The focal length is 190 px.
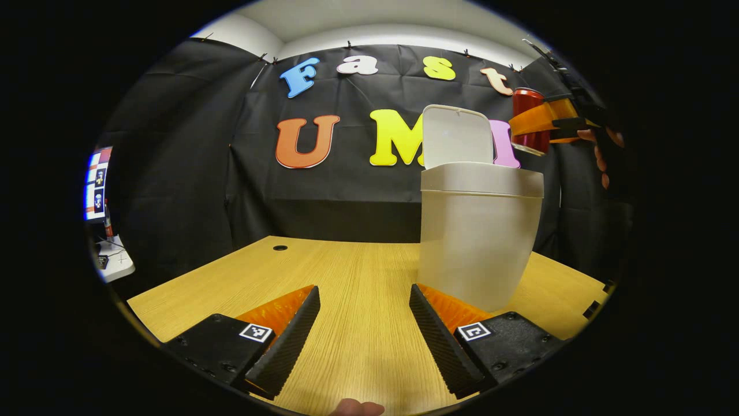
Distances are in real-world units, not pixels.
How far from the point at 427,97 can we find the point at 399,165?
434 mm

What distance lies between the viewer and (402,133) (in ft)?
2.25

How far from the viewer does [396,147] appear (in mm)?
693

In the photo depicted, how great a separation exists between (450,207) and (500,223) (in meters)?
0.07

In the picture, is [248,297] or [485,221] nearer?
[485,221]

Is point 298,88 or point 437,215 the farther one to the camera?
point 298,88

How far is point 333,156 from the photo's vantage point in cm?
70.1

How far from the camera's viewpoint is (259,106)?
654 mm

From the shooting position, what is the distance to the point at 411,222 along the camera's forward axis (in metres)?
0.70

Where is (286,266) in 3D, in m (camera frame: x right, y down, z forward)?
(-0.203, 0.154, 0.416)

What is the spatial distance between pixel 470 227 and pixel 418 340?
0.19m

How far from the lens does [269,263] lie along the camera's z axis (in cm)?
41.9

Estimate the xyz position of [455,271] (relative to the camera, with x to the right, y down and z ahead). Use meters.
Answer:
(0.118, 0.088, 0.213)

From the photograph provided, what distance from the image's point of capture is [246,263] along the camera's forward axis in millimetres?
399

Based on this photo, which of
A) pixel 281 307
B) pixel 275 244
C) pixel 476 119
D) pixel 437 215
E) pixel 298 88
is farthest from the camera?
pixel 298 88

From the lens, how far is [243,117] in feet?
2.10

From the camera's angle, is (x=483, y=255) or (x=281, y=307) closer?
(x=281, y=307)

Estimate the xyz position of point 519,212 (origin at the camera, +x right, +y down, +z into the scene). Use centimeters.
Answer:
(19.8, -0.1, 17.9)

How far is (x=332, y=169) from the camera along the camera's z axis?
0.70 meters

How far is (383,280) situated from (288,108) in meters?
0.90

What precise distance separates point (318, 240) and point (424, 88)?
3.082 feet

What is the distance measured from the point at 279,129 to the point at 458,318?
921mm

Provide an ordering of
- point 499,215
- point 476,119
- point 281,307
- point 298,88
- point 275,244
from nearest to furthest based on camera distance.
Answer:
1. point 281,307
2. point 499,215
3. point 476,119
4. point 275,244
5. point 298,88
